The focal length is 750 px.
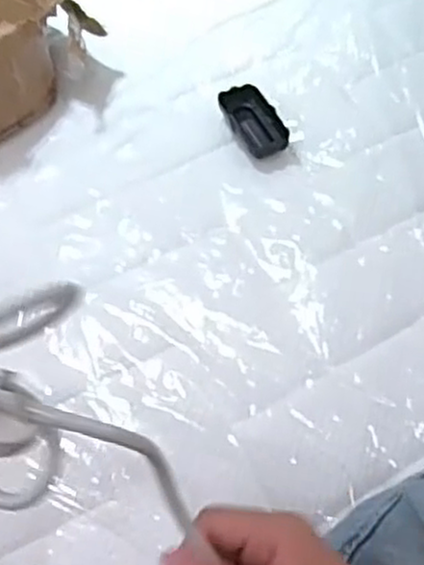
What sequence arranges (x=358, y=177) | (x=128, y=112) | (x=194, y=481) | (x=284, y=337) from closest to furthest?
(x=194, y=481) → (x=284, y=337) → (x=358, y=177) → (x=128, y=112)

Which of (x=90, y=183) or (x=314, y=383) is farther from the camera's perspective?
(x=90, y=183)

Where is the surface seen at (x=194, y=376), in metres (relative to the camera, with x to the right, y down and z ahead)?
(-0.016, 0.087, 0.699)

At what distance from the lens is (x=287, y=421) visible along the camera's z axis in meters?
0.656

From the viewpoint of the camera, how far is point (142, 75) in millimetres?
967

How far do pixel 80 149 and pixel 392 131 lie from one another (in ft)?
1.206

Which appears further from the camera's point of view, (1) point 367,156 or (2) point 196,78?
(2) point 196,78

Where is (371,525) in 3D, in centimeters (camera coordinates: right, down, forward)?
(9.8, 14.9, 46.1)

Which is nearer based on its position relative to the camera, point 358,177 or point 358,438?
point 358,438

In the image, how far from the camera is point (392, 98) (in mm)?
882

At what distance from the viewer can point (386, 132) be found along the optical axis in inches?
33.60

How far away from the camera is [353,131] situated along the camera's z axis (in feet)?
2.818

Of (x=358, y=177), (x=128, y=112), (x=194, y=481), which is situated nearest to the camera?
(x=194, y=481)

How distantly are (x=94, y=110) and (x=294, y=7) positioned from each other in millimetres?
312

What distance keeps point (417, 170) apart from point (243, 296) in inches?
9.68

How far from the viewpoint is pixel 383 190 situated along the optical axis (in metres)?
0.801

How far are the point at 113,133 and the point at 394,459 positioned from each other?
20.02 inches

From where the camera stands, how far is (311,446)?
643 mm

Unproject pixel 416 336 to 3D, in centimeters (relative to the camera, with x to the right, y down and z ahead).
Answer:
(19.1, 5.1, 69.5)

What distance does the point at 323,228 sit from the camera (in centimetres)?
77.9

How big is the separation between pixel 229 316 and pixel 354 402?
15.0 centimetres

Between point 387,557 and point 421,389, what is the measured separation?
0.830 ft

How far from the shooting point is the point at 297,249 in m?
0.768
